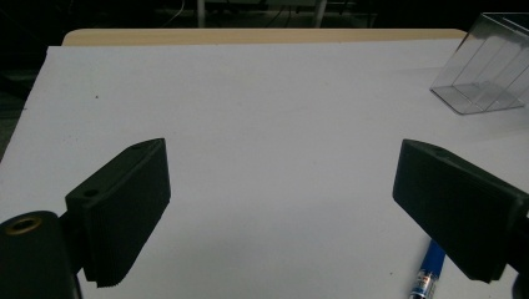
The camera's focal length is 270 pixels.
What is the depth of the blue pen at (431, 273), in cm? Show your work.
Physical span ≈ 1.3 cm
Edges: (421, 269), (439, 276)
Apparent span = sqrt((439 - 421)^2 + (276 - 269)^2) = 19 px
Depth = focal length * physical span / apparent span = 270 * 1.3 / 19 = 18.5 cm
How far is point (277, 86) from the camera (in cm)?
32.9
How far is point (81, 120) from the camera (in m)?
0.250
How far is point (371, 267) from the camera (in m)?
0.191
